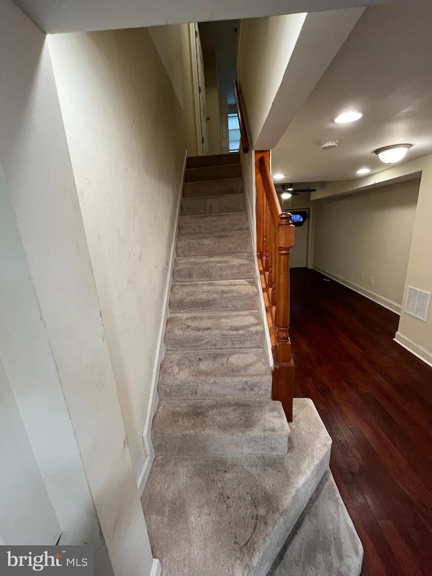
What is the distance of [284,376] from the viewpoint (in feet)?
4.75

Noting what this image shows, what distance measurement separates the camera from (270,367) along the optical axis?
1.54m

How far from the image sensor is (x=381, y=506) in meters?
1.35

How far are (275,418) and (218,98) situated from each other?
702 centimetres

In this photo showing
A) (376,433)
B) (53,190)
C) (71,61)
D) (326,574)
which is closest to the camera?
(53,190)

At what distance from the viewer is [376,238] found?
14.1 feet

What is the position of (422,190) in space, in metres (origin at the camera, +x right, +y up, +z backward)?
(2.17, 1.03, -2.53)

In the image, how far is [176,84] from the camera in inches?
110

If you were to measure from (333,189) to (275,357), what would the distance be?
173 inches

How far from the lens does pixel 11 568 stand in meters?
0.50

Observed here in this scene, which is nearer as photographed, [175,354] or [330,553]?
[330,553]

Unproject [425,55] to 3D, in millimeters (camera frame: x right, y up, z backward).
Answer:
(806, 896, -925)

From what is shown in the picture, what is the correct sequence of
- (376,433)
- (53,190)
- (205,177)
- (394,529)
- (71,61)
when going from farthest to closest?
(205,177) → (376,433) → (394,529) → (71,61) → (53,190)

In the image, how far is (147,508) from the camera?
1.12 m

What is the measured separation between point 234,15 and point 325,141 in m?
1.77

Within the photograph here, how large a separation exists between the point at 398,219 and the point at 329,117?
315 centimetres

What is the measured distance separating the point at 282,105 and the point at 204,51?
619 centimetres

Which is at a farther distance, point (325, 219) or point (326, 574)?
point (325, 219)

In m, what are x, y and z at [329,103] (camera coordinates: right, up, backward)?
(0.62, 1.00, -1.30)

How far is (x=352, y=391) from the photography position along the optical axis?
220cm

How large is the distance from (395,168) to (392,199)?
43.0 inches

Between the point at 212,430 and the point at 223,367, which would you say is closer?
the point at 212,430

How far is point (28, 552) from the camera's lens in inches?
21.1
